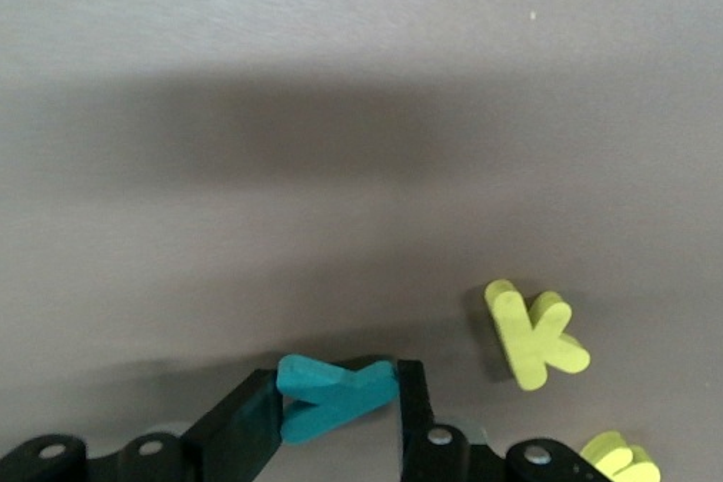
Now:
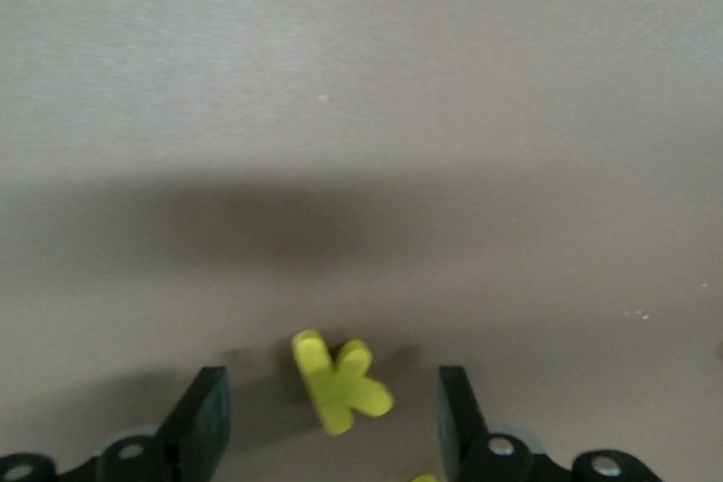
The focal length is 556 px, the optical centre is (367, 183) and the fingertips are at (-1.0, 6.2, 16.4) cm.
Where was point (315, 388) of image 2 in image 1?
[509, 342]
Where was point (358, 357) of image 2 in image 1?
[557, 312]
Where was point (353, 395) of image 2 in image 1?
[549, 351]
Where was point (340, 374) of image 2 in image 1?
[537, 329]
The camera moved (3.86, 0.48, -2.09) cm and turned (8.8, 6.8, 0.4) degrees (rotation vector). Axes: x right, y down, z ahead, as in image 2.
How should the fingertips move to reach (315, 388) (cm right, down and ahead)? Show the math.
In image 1: (509, 342)
Lens distortion: small
With the camera's turn undone = (509, 342) rotated by (-8.8, -6.8, -0.4) degrees = (448, 434)
Parallax in x = 448 − 315 = 133 px
Pixels from centre = 448 − 367 = 81 px
Depth = (focal length × move right − pixels from centre × move ahead) / parallax = (556 × 3.86 − 81 × (-2.09)) / 133 = (2146.16 − (-169.29)) / 133 = 2315.45 / 133 = 17.4 cm
Right of the camera = (x − centre x) × depth / focal length = (315 − 367) × 17.4 / 556 = -1.6 cm
Down from the camera = (y − centre y) × depth / focal length = (388 − 183) × 17.4 / 556 = 6.4 cm
From the fingertips = (right, down, depth) − fingertips = (-1.6, 6.4, 17.4) − (-1.0, 6.2, 16.4) = (-0.6, 0.2, 1.0) cm
Would the fingertips close on that exact spot? maybe
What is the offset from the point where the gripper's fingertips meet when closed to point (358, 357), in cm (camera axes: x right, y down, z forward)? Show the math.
In image 1: (557, 312)
Lens distortion: small
With the camera's turn undone = (557, 312) rotated by (-8.8, -6.8, -0.4) degrees = (494, 399)
Parallax in x = 494 − 358 = 136 px
Pixels from centre = 494 − 367 = 127 px
Depth = (focal length × move right − pixels from centre × move ahead) / parallax = (556 × 3.86 − 127 × (-2.09)) / 136 = (2146.16 − (-265.43)) / 136 = 2411.59 / 136 = 17.7 cm
Right of the camera = (x − centre x) × depth / focal length = (358 − 367) × 17.7 / 556 = -0.3 cm
Down from the camera = (y − centre y) × depth / focal length = (357 − 183) × 17.7 / 556 = 5.5 cm
From the fingertips = (right, down, depth) − fingertips = (-0.3, 5.5, 17.7) − (-1.0, 6.2, 16.4) = (0.7, -0.7, 1.3) cm
Would the fingertips close on that exact spot? maybe
